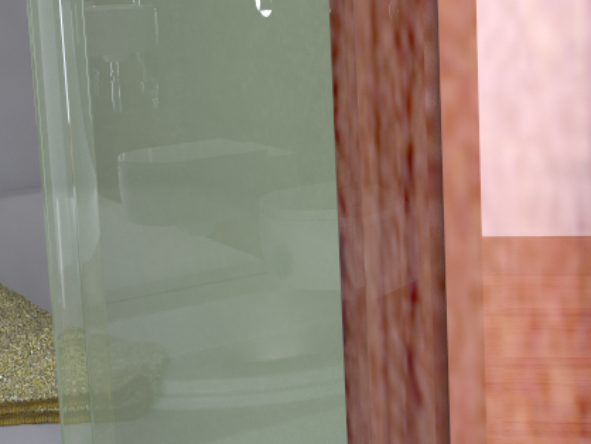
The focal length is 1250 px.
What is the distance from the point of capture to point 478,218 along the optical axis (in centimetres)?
56

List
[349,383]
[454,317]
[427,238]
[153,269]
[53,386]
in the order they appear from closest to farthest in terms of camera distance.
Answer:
[454,317] → [427,238] → [349,383] → [153,269] → [53,386]

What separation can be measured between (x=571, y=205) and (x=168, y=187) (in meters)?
0.71

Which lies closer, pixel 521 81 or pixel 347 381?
pixel 521 81

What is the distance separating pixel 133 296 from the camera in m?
1.33

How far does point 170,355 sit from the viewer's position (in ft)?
4.15

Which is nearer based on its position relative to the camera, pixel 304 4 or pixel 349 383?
pixel 349 383

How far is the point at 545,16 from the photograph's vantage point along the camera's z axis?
0.52 meters

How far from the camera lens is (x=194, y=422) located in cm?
124

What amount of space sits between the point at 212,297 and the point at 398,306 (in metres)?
0.52

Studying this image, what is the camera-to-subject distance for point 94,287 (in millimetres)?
1430

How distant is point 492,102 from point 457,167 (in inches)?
1.4

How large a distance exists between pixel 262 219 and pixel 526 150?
0.52 meters

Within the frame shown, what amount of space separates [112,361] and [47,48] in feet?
1.17

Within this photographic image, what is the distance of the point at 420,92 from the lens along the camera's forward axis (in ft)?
1.99

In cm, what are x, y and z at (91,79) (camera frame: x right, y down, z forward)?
(-22, -15, 135)

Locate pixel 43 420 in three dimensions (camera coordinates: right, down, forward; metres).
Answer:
(-0.34, 0.26, 1.70)

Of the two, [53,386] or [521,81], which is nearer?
[521,81]

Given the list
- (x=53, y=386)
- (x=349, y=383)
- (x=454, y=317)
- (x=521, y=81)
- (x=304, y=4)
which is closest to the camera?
(x=521, y=81)

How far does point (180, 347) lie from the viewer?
1240 millimetres

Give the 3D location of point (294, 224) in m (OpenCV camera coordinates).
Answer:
(0.00, 0.00, 1.00)

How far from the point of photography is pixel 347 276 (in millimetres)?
757

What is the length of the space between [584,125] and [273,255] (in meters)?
0.54
